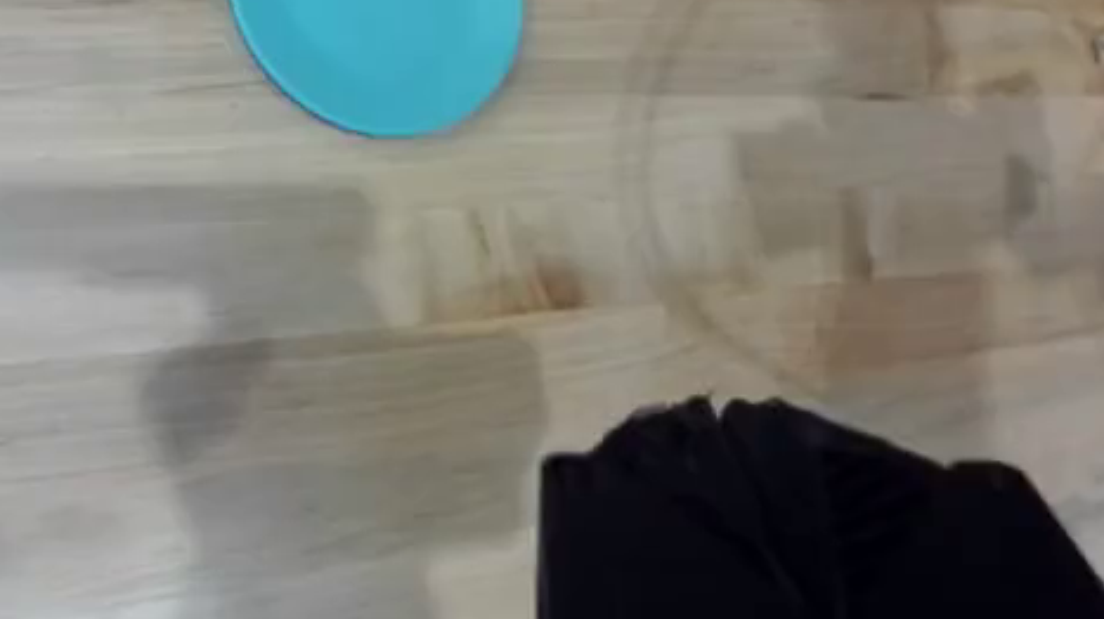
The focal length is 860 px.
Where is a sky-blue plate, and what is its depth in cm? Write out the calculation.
Pixel: (377, 3)
Opposite edges: (239, 29), (521, 29)
Size in pixels = 521 − 239 = 282 px
Physical size ≈ 11.0 cm
Distance = focal length × physical size ÷ size in pixels = 860 × 11.0 ÷ 282 = 33.5 cm
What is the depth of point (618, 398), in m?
0.39
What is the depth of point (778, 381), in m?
0.42
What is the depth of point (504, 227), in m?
0.36
